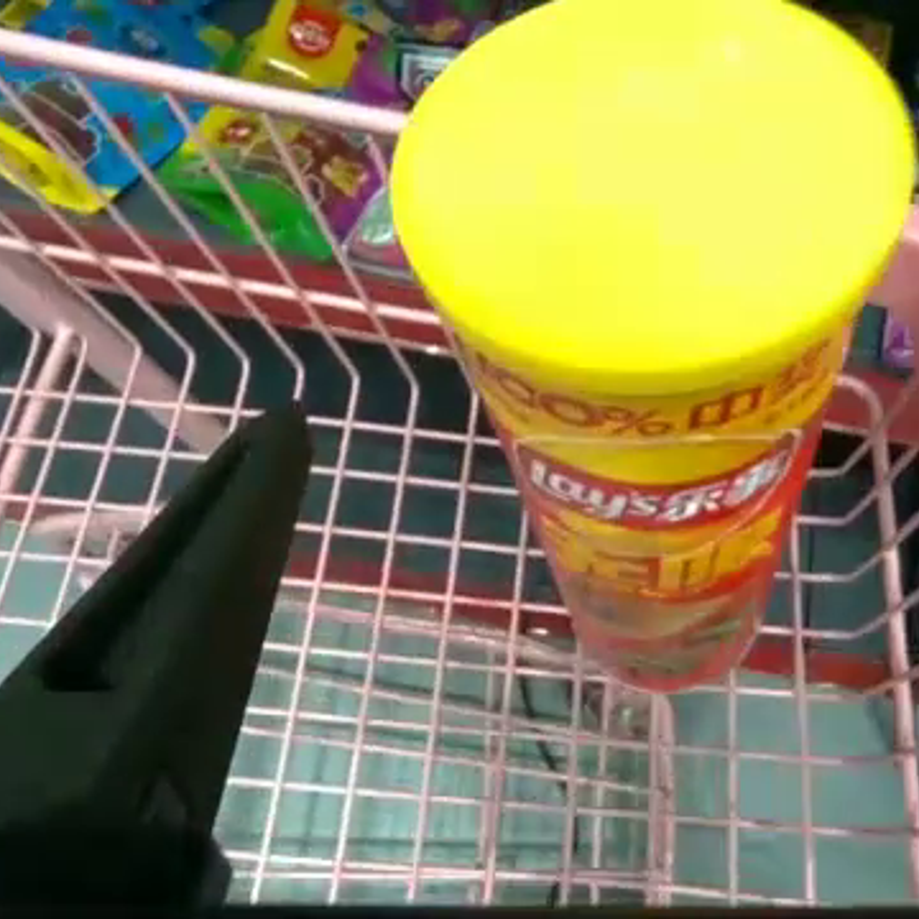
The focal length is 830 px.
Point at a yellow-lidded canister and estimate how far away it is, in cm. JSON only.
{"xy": [654, 174], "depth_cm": 11.1}
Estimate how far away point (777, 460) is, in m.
0.139
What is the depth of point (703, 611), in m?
0.193
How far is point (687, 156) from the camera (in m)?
0.112
